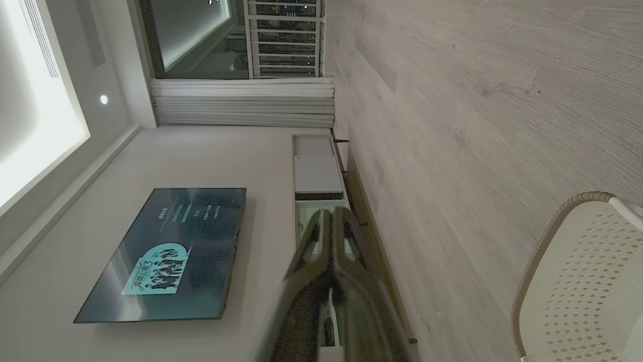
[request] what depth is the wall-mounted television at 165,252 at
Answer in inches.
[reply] approx. 74.7 in
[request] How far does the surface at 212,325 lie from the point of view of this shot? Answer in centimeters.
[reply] approx. 158.6 cm
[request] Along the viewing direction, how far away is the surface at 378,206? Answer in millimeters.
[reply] approx. 2068 mm
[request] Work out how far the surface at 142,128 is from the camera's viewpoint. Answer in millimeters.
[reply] approx. 3957 mm
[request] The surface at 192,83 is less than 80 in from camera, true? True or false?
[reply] false
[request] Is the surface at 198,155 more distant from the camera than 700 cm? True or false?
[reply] false
